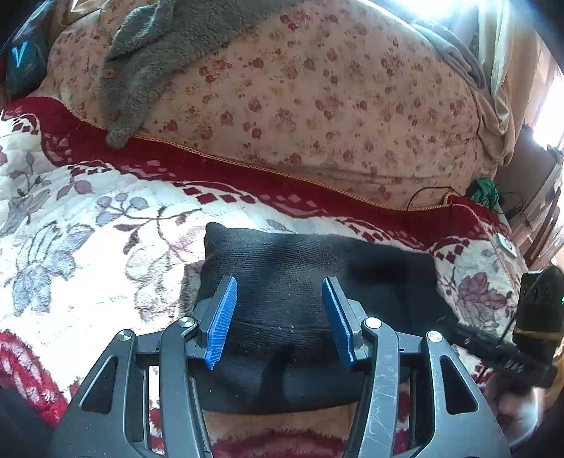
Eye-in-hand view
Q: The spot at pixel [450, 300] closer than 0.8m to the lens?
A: yes
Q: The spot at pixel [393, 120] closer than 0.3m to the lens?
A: no
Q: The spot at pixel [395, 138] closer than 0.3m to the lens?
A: no
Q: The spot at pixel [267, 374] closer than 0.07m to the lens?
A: no
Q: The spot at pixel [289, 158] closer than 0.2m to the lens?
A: no
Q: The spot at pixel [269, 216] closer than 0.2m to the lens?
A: no
